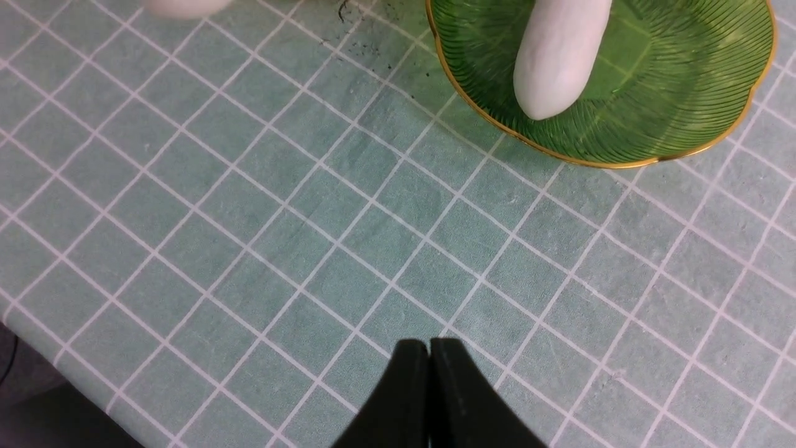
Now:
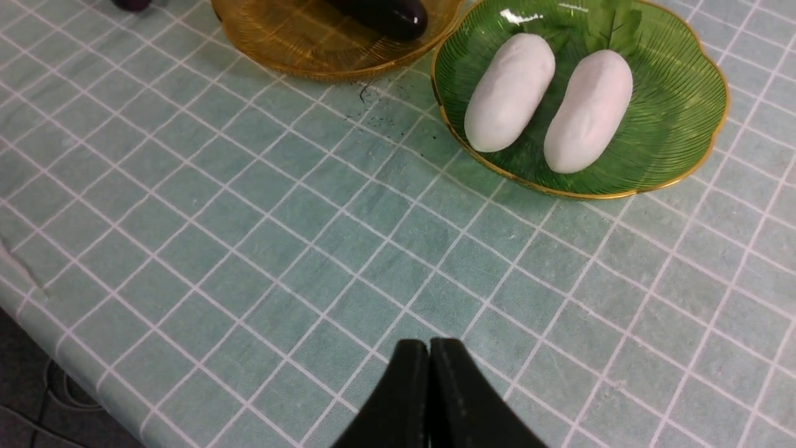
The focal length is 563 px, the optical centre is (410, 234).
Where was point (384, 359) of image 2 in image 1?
[370, 344]
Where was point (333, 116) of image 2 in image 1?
[306, 38]
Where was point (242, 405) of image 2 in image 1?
[215, 388]
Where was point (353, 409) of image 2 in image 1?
[337, 397]
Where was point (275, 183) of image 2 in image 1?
[240, 125]
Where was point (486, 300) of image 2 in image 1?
[481, 275]
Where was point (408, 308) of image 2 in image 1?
[394, 283]
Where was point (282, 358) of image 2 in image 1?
[256, 337]
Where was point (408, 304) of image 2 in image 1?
[394, 278]
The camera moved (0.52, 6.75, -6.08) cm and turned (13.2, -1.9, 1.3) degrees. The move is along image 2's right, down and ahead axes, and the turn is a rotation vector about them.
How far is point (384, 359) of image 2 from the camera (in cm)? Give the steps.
In image 1: (370, 344)
Lens distortion: small
Corrected for the turn = (370, 344) rotated by (-13.2, 1.9, -1.3) degrees = (391, 488)
Parallax in y = 488 - 359 = 129 px
Pixels from centre = 488 - 234 = 254 px
Depth = (focal length * move down - pixels from centre * move ahead) / parallax = (563 * 6.75 - 254 * (-6.08)) / 129 = (3800.25 - (-1544.32)) / 129 = 5344.57 / 129 = 41.4 cm
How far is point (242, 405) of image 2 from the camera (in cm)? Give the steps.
In image 1: (215, 388)
Lens distortion: small
Corrected for the turn = (215, 388) rotated by (-13.2, 1.9, -1.3) degrees = (223, 542)
Parallax in y = 542 - 405 = 137 px
Pixels from centre = 542 - 234 = 308 px
Depth = (focal length * move down - pixels from centre * move ahead) / parallax = (563 * 6.75 - 308 * (-6.08)) / 137 = (3800.25 - (-1872.64)) / 137 = 5672.89 / 137 = 41.4 cm
